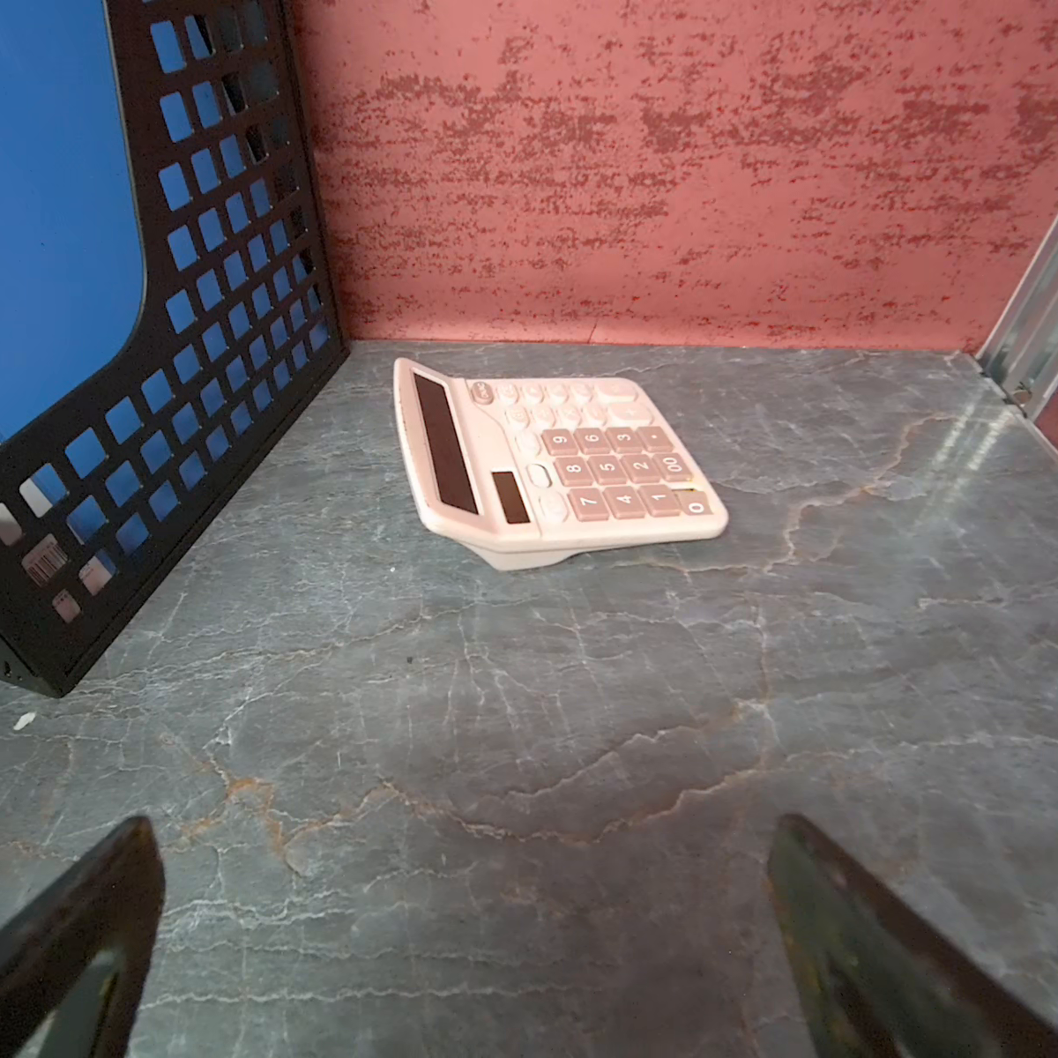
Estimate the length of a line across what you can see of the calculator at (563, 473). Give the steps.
Physical span ≈ 14.6 cm
Opposite edges: (405, 459), (710, 487)
Apparent span = sqrt((710 - 405)^2 + (487 - 459)^2) = 306 px
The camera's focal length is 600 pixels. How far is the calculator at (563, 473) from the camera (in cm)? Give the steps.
Distance = focal length * physical span / apparent span = 600 * 14.6 / 306 = 28.6 cm
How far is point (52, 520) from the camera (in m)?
0.216
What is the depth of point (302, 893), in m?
0.182
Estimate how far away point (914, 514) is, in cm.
28.1
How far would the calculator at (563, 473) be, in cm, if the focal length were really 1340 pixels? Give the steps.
Distance = focal length * physical span / apparent span = 1340 * 14.6 / 306 = 63.9 cm
